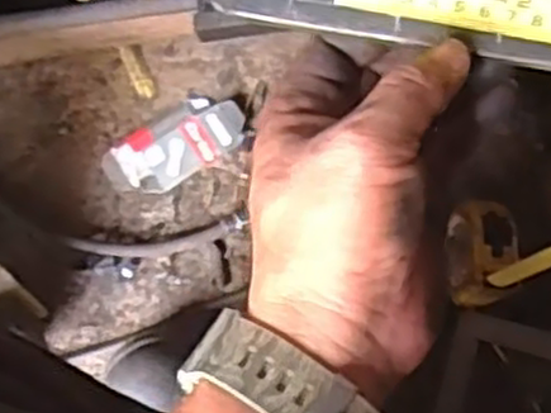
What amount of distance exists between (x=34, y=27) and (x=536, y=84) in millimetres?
378

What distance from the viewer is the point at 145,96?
2.358 feet

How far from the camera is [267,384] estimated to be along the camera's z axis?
29.5cm

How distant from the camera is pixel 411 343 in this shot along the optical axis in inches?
12.51

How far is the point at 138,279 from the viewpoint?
717mm

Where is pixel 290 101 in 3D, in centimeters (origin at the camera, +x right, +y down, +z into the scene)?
(0.6, -4.0, 34.7)

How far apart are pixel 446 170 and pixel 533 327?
1.191 ft

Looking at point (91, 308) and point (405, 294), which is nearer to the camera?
point (405, 294)

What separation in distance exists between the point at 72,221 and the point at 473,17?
0.440 m

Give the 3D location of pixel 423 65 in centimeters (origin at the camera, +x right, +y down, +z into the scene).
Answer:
(5.3, -5.0, 32.1)

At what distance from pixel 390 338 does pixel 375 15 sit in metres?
0.122

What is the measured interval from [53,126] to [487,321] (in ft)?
1.188

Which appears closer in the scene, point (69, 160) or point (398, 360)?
point (398, 360)

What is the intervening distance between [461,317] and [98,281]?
27.5cm

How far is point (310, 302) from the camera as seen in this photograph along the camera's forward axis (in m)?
0.301

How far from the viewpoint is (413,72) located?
0.318m

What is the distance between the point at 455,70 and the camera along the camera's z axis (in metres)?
0.328

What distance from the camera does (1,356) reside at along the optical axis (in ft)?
1.185

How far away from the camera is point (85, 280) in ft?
2.328

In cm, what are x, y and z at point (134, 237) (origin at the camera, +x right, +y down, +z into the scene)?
(-10.6, 2.3, 72.2)
